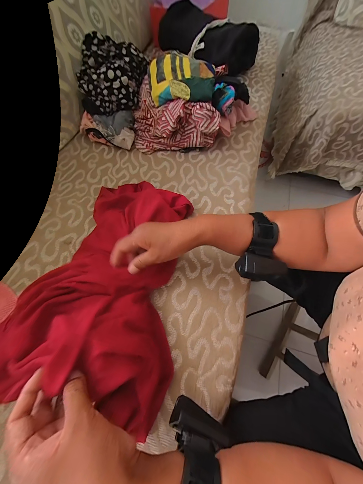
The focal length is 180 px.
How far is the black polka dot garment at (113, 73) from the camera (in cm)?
48.9
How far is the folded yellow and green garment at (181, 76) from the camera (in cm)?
42.5
